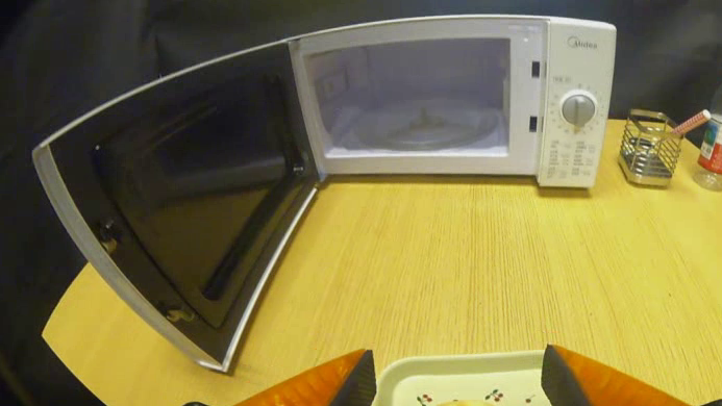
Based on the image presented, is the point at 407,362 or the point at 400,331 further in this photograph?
the point at 400,331

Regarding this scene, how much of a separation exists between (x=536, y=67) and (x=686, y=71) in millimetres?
525

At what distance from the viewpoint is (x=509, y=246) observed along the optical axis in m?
0.322

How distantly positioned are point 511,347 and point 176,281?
0.877 ft

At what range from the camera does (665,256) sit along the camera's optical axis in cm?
24.5

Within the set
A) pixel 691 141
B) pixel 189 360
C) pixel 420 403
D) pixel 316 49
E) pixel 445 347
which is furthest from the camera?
pixel 691 141

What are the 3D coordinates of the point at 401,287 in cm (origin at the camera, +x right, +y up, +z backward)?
(3.5, -9.0, -30.8)

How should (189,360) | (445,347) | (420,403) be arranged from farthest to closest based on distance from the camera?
1. (189,360)
2. (445,347)
3. (420,403)

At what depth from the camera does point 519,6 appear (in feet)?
1.796

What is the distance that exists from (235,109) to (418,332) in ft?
0.974

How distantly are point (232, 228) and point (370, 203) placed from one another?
18.6cm

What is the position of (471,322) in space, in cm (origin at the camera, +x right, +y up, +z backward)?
(8.7, -11.4, -25.6)

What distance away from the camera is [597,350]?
0.638ft

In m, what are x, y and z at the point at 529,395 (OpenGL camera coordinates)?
(0.108, -0.157, -0.182)

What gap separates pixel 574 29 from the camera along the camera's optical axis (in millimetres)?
254

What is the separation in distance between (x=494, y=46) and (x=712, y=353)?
441 millimetres

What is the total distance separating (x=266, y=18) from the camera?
2.416 feet

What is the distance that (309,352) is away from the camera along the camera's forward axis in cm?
26.9

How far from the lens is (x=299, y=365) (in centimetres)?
25.8

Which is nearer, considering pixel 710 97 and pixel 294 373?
pixel 294 373

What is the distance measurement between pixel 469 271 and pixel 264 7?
2.811ft

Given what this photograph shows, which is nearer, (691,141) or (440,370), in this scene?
(440,370)

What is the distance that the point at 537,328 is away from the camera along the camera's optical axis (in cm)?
23.2
